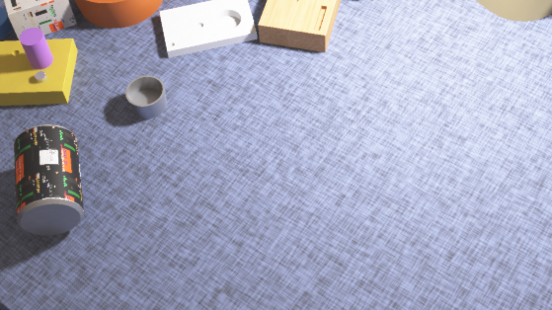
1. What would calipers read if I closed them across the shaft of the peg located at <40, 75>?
Approx. 14 millimetres.
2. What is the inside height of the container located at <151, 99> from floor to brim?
Approx. 22 millimetres.
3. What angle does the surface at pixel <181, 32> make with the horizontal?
Approx. 0°.
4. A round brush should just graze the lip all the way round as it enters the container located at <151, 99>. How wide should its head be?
Approx. 45 millimetres.
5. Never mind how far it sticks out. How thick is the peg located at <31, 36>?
Approx. 30 millimetres.
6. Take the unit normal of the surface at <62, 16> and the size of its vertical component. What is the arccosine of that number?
Approx. 90°.
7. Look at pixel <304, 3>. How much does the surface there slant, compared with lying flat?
Approx. 1°.
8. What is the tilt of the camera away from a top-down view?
Approx. 34°.
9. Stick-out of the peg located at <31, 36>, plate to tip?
Approx. 48 millimetres.
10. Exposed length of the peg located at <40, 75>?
Approx. 7 millimetres.
